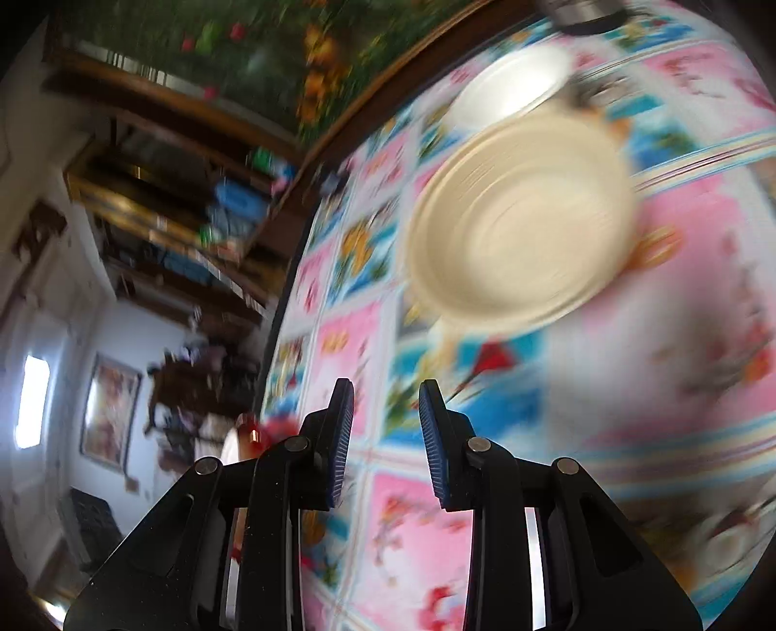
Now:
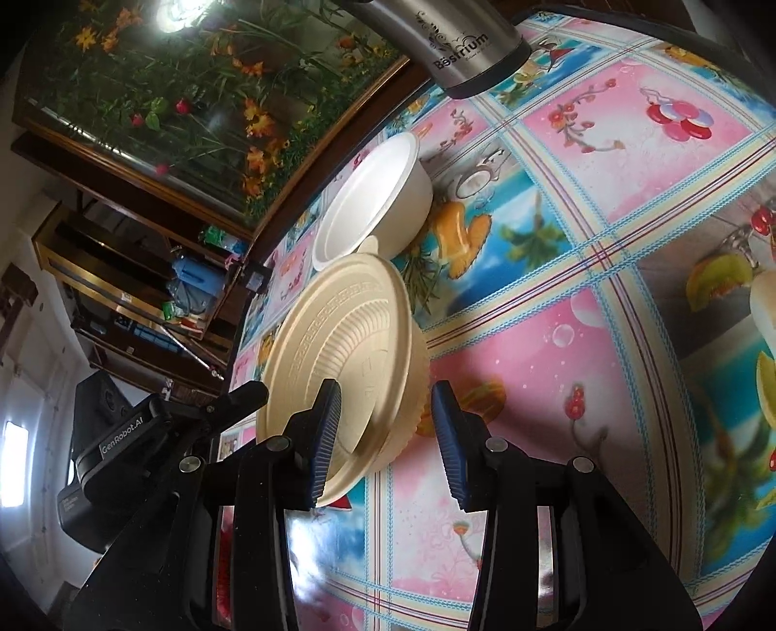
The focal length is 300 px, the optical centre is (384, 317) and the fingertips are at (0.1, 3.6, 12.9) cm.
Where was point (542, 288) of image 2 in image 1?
[689, 168]
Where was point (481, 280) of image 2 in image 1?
[636, 158]
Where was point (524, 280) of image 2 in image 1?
[673, 161]
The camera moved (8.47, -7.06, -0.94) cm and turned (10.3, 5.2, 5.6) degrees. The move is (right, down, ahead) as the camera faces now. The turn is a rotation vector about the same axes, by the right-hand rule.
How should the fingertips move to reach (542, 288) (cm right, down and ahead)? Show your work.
Same point in image 1: (689, 168)
Lens distortion: too large to triangulate
Depth ≈ 12.3 cm
Right of the camera ≈ 7.2 cm
Down from the camera ≈ -1.3 cm
From the fingertips = (right, down, depth) − fingertips = (7.2, -1.3, 12.3) − (0.1, 3.6, 12.9) = (7.1, -4.9, -0.6) cm
Would closing now pinch that exact spot? no
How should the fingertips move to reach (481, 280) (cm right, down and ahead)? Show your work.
Same point in image 1: (636, 158)
Lens distortion: too large to triangulate
Depth ≈ 15.3 cm
Right of the camera ≈ 5.1 cm
Down from the camera ≈ -2.0 cm
From the fingertips = (right, down, depth) − fingertips = (5.1, -2.0, 15.3) − (0.1, 3.6, 12.9) = (5.0, -5.6, 2.4) cm
Would closing now pinch that exact spot? no
